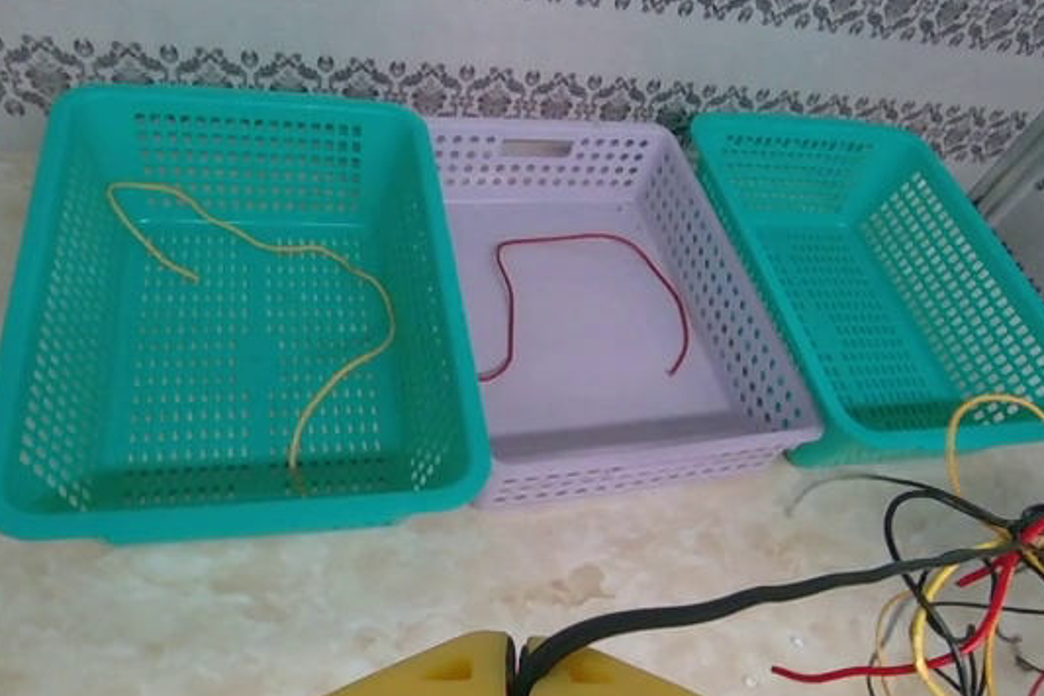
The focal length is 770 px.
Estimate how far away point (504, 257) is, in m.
0.680
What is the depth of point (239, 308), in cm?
58.7
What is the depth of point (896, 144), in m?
0.754
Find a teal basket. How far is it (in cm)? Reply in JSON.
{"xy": [153, 391], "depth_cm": 53.2}
